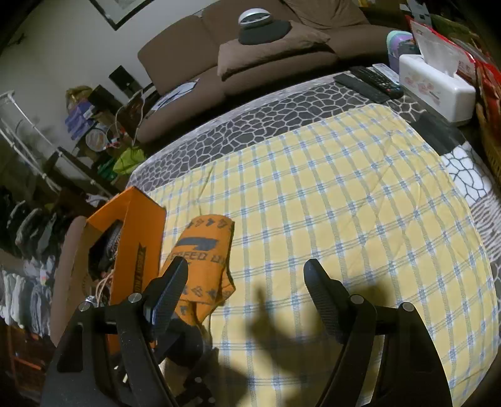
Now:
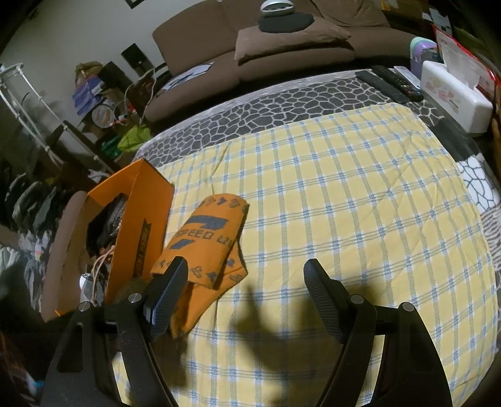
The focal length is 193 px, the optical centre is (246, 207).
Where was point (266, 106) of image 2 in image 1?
[248, 122]
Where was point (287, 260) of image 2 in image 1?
[270, 274]
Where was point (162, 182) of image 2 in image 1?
[154, 207]
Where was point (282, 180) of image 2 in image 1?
[264, 197]
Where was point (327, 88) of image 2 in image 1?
[306, 97]
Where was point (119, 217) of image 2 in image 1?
[116, 242]
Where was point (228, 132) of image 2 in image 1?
[213, 152]
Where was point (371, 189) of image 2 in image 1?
[350, 197]
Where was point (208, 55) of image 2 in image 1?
[194, 72]
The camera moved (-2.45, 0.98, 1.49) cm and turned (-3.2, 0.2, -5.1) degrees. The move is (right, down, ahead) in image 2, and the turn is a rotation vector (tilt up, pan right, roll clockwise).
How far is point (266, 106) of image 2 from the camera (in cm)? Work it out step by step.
Match in image 1: (248, 122)
Lens distortion: too large to triangulate
Depth by eye: about 39.9 cm
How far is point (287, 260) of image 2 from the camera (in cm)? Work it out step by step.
Match in image 1: (270, 274)
Lens distortion: small
With the camera's turn undone = (270, 274) rotated by (3.2, -0.2, 5.1) degrees = (263, 264)
Disparity in x = 263 - 287 = -24 px
Pixels from centre = 263 - 246 = 17 px
Depth = (focal length * move right - pixels from centre * move ahead) / disparity = (193 * (-2.45) - 17 * 1.49) / (-24) = (-472.85 - 25.33) / (-24) = -498.18 / (-24) = 20.8 cm
